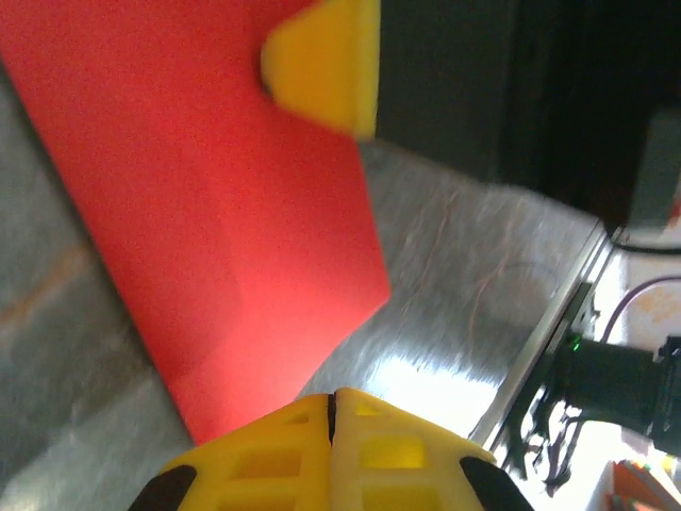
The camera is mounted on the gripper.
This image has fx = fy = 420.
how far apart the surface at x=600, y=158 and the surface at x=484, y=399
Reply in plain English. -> Just about 20.7 cm.
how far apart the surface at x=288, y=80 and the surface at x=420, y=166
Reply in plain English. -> Just about 8.8 cm.
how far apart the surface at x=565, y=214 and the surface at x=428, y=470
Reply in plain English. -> Just about 34.5 cm.
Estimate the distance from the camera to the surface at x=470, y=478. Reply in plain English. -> Estimated at 5.8 cm.
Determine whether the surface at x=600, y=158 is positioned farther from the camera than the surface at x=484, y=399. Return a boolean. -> False
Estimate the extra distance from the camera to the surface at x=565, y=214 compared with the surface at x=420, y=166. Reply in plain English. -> By about 16.4 cm.
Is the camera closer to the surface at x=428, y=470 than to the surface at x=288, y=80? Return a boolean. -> True
